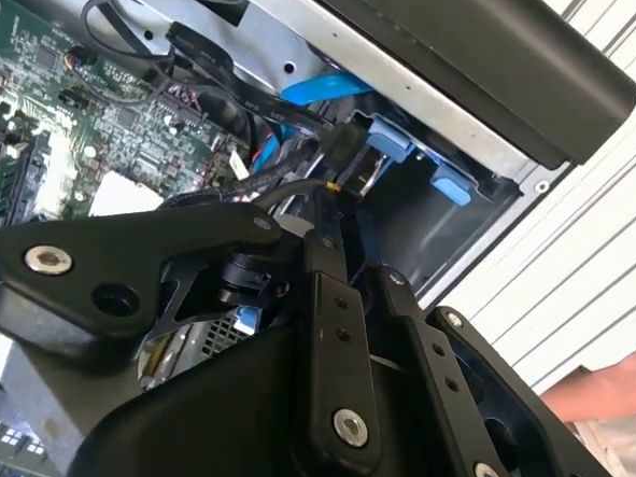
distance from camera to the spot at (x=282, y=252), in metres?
~0.121 metres.
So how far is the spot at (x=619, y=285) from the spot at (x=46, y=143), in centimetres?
~47.7 centimetres.
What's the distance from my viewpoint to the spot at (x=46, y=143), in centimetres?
~31.4 centimetres.
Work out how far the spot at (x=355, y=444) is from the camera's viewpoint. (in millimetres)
~65 millimetres.
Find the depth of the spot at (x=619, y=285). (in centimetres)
~36.2 centimetres.
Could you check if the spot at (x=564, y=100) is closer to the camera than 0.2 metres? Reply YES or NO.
YES.
